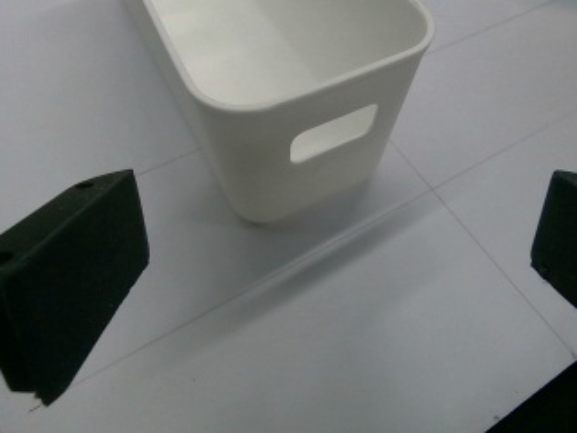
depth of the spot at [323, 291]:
19 centimetres
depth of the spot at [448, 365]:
18 centimetres
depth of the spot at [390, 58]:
14 centimetres
